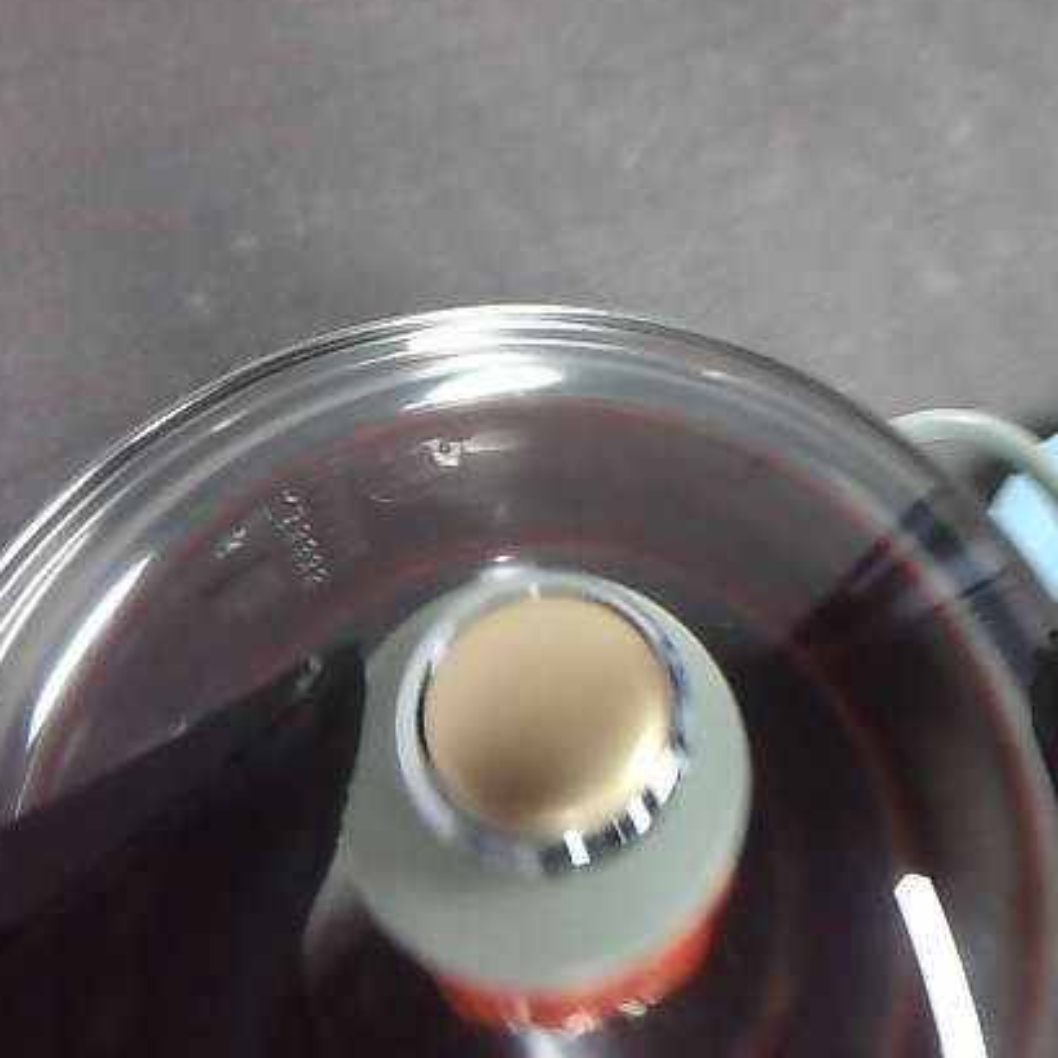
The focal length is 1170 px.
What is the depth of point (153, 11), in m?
0.508
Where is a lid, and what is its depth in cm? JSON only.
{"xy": [689, 516], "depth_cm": 29.3}
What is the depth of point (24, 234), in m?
0.445
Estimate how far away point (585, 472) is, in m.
0.291
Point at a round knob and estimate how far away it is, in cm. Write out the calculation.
Position in the image: (549, 694)
Opposite edges: (422, 717), (671, 717)
Apparent size = 671 - 422 = 249 px
Physical size: about 4.0 cm
Distance from the camera = focal length * physical size / apparent size = 1170 * 4.0 / 249 = 18.8 cm
